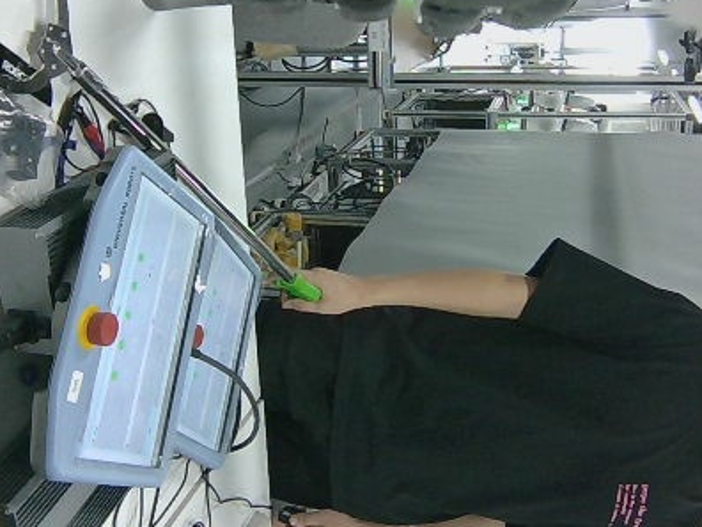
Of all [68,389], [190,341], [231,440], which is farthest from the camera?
[231,440]

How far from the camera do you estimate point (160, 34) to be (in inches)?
38.56

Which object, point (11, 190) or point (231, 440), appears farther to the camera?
point (231, 440)

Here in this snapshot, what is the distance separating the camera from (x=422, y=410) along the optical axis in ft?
4.129

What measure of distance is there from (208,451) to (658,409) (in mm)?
638

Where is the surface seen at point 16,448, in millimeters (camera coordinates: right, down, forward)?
(-301, 165, 761)

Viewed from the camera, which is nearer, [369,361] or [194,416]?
[194,416]

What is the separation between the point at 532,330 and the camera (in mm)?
1270

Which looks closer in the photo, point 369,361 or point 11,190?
point 11,190

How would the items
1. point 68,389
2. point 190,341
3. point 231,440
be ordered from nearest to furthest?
point 68,389 < point 190,341 < point 231,440

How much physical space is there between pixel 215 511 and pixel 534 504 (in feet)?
1.522

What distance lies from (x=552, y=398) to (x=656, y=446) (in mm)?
159

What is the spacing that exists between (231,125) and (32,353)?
547mm

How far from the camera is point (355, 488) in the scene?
130.4cm

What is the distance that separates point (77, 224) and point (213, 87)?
41.9 cm

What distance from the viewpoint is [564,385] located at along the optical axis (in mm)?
1215

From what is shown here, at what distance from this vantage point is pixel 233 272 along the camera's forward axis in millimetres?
1027

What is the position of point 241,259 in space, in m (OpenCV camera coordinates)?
(-0.138, -0.005, 1.047)

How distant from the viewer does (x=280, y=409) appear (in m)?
1.356

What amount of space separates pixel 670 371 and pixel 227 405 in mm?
636

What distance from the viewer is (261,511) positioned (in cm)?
136.7

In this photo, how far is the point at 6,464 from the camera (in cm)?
74.2

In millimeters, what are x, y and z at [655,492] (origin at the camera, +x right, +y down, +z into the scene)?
(438, 329, 1201)
